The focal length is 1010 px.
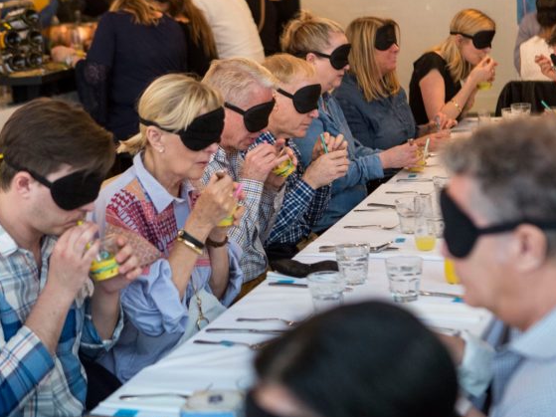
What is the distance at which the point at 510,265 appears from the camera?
5.23ft

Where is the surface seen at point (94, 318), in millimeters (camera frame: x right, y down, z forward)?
(-491, 296, 2717)

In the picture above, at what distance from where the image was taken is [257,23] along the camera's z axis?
7315mm

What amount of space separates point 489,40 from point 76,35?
2530 mm

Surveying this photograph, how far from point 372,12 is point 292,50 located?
484cm

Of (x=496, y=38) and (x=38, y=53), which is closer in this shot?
(x=38, y=53)

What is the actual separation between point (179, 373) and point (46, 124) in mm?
660

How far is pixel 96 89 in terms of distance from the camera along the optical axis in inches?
227

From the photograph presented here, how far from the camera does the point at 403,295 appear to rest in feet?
8.79

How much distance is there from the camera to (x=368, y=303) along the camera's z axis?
1.12 m

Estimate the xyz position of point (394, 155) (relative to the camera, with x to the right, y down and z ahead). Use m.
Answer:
(0.51, -0.23, 4.43)

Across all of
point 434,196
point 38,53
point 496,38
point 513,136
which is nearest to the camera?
point 513,136

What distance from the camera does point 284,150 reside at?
12.2 ft

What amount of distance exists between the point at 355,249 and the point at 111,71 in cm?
328

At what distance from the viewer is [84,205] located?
2.42 m

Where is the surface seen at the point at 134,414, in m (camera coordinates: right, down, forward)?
(-0.30, 0.43, 2.10)

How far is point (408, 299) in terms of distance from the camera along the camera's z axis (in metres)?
2.67

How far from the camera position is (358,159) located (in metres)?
4.45

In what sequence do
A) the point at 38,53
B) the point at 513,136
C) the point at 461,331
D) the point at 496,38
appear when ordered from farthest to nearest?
the point at 496,38 → the point at 38,53 → the point at 461,331 → the point at 513,136

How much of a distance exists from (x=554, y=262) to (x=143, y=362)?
157cm

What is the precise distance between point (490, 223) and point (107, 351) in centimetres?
156

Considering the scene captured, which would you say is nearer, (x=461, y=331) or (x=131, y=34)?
(x=461, y=331)

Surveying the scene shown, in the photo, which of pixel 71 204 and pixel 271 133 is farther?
pixel 271 133
